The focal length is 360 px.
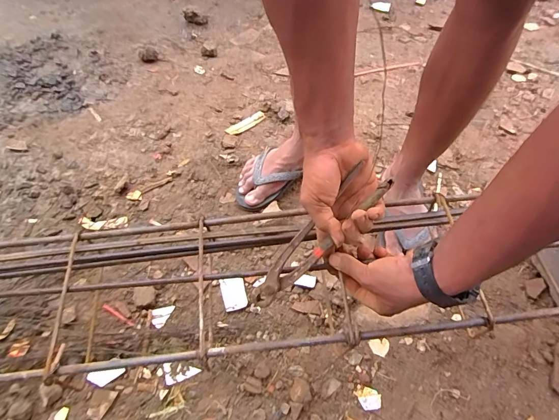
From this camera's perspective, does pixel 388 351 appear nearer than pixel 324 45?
No

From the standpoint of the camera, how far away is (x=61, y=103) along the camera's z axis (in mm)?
964

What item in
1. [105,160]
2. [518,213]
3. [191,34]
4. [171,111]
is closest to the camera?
[518,213]

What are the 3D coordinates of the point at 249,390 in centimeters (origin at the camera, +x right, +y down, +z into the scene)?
(-4.9, 28.9, 57.1)

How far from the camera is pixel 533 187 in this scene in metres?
0.276

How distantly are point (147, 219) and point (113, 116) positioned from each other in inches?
14.37

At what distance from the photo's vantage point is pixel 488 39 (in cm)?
46.0

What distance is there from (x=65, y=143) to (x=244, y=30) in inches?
25.54

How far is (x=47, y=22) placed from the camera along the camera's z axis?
3.867 ft

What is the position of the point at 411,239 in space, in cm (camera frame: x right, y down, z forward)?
(24.8, 5.5, 67.1)

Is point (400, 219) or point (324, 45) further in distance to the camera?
point (400, 219)

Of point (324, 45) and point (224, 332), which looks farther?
point (224, 332)

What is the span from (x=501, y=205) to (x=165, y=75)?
0.983m

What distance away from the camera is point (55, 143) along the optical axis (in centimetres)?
89.2

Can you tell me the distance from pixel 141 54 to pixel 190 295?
769 millimetres

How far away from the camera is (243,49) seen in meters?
1.107

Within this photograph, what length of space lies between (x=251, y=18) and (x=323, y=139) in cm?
97.9

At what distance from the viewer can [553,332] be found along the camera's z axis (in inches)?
23.94

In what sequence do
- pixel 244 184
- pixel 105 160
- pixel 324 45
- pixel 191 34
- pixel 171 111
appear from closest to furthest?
1. pixel 324 45
2. pixel 244 184
3. pixel 105 160
4. pixel 171 111
5. pixel 191 34

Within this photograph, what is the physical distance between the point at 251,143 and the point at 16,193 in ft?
1.789

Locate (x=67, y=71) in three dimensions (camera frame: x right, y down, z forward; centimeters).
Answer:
(-61.7, -40.5, 103.9)

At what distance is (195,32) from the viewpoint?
1.149 metres

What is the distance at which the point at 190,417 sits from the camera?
1.787 feet
